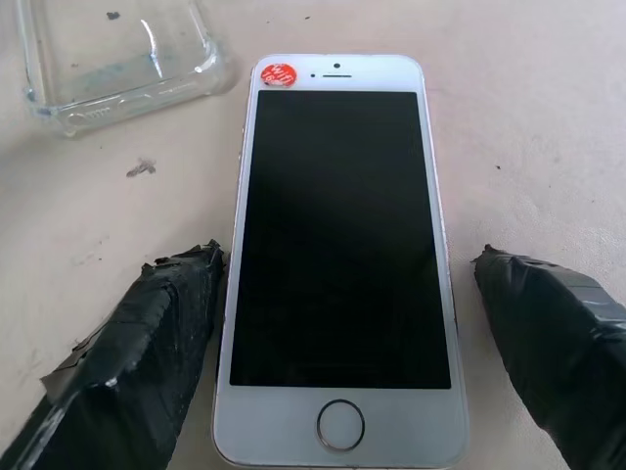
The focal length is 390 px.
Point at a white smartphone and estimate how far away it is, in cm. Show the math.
Pixel: (336, 254)
Endpoints: (231, 260), (446, 260)
Span in pixels = 446 - 231 = 215 px
Real span ≈ 5.1 cm
Depth = focal length × real span / span in pixels = 390 × 5.1 / 215 = 9.3 cm
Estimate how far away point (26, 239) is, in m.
0.103
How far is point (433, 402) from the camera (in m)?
0.077
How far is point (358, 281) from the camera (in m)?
0.089
